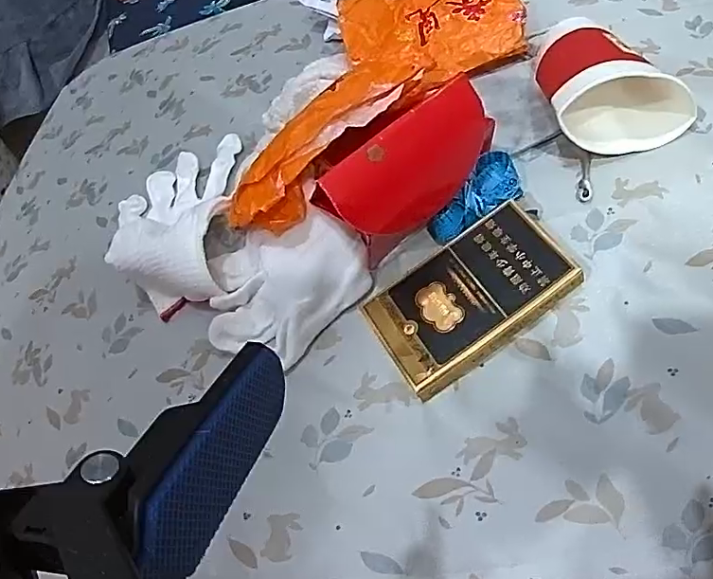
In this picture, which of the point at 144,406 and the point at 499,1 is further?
the point at 499,1

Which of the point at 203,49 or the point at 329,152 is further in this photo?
the point at 203,49

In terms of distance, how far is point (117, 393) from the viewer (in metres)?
0.32

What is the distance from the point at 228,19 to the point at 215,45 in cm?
4.7

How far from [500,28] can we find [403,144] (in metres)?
0.15

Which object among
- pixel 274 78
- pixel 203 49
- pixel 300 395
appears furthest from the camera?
pixel 203 49

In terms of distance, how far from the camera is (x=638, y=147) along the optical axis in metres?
0.28

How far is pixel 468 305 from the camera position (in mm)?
259

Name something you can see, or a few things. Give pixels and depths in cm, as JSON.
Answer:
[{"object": "dark cigarette box", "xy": [472, 307], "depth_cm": 25.8}, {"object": "table", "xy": [608, 551], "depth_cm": 19.6}]

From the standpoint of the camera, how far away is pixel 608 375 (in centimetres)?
23.3

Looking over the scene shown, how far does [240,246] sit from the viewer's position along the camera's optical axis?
346mm

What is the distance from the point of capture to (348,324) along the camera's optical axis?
0.29 metres

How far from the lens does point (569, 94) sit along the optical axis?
262mm

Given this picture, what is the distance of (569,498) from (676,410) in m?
0.06

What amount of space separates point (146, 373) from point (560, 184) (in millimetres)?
257

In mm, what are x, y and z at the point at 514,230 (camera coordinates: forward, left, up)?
(267, -74, 27)

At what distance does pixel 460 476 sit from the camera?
0.772 ft

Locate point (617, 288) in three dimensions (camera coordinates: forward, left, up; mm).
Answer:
(251, -120, -2)
